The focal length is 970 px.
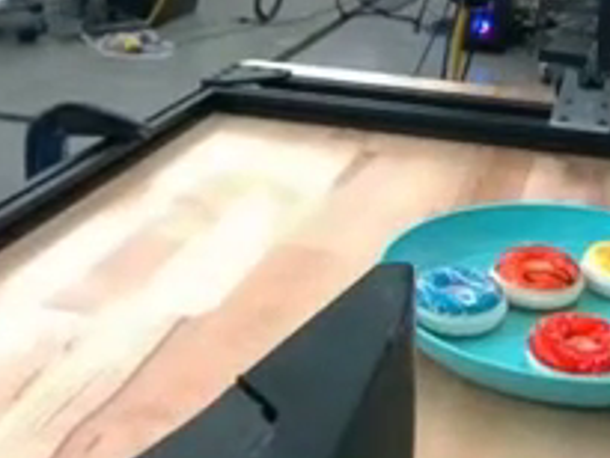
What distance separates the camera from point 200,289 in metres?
0.490

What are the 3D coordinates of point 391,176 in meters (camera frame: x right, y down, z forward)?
(0.058, -0.034, 0.631)

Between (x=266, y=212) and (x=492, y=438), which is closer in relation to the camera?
(x=492, y=438)

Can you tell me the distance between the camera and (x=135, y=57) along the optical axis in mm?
3655

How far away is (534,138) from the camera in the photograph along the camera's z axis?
27.33 inches

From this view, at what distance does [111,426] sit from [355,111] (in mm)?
390

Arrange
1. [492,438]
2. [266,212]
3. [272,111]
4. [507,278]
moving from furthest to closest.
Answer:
[272,111]
[266,212]
[507,278]
[492,438]

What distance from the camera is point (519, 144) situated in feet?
2.288

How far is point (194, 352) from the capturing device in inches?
17.32

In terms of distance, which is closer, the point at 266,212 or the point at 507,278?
the point at 507,278

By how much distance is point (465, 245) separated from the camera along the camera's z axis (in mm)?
517

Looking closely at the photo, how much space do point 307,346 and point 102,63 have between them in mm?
3643

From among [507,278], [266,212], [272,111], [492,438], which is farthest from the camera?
[272,111]

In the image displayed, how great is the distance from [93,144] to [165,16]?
3525mm

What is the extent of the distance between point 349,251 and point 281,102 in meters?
0.241

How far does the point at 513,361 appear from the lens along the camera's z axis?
16.88 inches

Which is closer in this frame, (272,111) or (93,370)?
(93,370)

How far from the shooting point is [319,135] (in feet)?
2.299

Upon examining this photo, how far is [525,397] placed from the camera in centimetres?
40.4

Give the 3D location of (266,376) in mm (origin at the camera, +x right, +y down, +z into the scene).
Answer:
(-3, 12, 80)

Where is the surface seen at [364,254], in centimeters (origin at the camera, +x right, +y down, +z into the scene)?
(3.4, 1.3, 53.0)

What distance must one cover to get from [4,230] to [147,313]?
0.117 meters

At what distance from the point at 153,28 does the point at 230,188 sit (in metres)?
3.504
